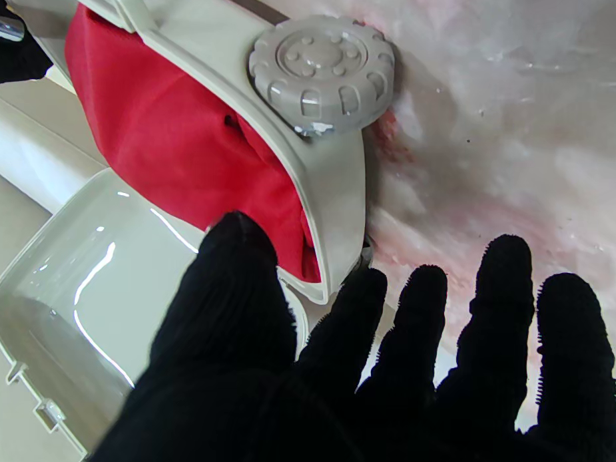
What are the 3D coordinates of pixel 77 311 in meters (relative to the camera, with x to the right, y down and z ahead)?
(-0.224, 0.080, 0.380)

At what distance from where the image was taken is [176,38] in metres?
0.152

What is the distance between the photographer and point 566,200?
139 mm

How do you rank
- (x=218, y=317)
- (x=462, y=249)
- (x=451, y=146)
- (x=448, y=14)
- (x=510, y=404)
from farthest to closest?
1. (x=462, y=249)
2. (x=451, y=146)
3. (x=448, y=14)
4. (x=510, y=404)
5. (x=218, y=317)

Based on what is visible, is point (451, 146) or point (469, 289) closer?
point (451, 146)

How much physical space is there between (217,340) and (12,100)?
62.6cm

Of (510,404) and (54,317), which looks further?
(54,317)

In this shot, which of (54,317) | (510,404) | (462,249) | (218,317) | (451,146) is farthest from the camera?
(54,317)

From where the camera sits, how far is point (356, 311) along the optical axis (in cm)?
13.2

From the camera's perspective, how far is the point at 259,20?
164 millimetres

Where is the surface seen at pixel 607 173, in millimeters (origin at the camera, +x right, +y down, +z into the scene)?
(108, -21, 120)

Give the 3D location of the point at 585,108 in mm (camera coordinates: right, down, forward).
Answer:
(92, -41, 112)

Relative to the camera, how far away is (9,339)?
0.349 m

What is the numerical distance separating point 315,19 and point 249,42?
2.9 centimetres

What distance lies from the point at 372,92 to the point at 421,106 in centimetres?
3.7

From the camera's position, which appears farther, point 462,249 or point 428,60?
point 462,249

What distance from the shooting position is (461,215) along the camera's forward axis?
192 millimetres

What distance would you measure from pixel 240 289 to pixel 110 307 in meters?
0.364

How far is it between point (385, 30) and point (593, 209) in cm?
11.1

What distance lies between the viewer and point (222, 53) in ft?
0.493

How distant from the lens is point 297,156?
14.4 centimetres

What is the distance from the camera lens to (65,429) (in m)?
0.315

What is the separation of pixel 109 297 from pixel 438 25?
381 mm
